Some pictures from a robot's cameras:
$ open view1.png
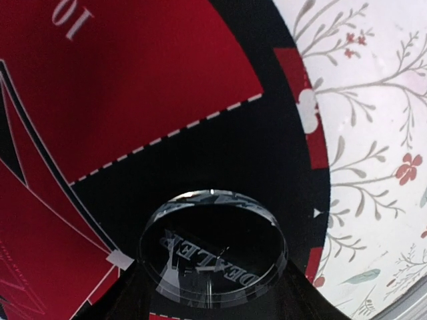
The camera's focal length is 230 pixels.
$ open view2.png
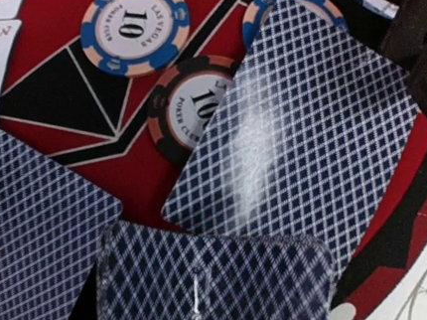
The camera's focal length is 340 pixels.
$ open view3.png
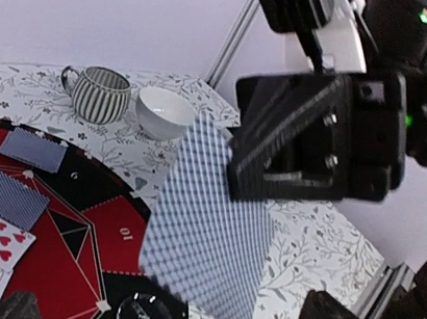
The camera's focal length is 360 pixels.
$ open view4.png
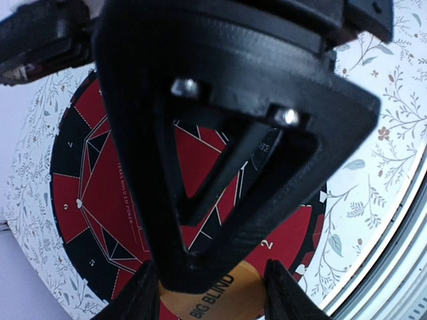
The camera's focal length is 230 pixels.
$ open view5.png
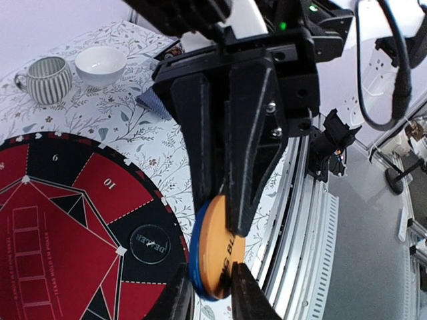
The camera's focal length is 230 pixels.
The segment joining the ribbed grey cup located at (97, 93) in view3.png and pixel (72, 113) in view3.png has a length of 7.4 cm.
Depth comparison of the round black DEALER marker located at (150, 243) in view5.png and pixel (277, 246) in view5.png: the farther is pixel (277, 246) in view5.png.
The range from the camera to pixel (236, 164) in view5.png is 9.6 cm.
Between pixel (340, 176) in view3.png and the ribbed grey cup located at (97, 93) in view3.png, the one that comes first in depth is pixel (340, 176) in view3.png.
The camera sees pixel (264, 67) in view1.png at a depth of 7.0 cm.
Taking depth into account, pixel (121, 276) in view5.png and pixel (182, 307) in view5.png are 27.0 cm apart.
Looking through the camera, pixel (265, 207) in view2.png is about 10.0 cm away.
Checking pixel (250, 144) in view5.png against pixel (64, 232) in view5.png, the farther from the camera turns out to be pixel (64, 232) in view5.png.
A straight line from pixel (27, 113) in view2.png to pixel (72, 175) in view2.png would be 3.1 cm long.
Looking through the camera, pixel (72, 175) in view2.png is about 10.4 cm away.
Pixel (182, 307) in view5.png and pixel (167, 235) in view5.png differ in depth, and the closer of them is pixel (182, 307) in view5.png.
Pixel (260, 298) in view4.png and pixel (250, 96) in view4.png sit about 8.6 cm from each other.
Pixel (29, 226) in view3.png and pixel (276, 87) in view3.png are 32.6 cm apart.
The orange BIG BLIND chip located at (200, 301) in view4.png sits 8.8 cm from the camera.
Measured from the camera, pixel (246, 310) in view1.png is 11.1 cm away.
